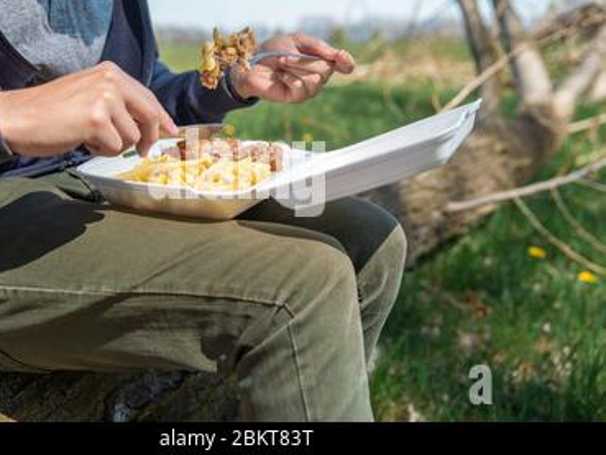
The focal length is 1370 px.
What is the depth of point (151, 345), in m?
1.308
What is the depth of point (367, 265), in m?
1.436
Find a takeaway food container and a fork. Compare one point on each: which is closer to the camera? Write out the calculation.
Takeaway food container: pixel (298, 173), depth ≈ 135.0 cm
Fork: pixel (280, 55), depth ≈ 157.8 cm
Comparison: 135.0 < 157.8
Answer: takeaway food container
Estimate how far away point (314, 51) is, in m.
1.580
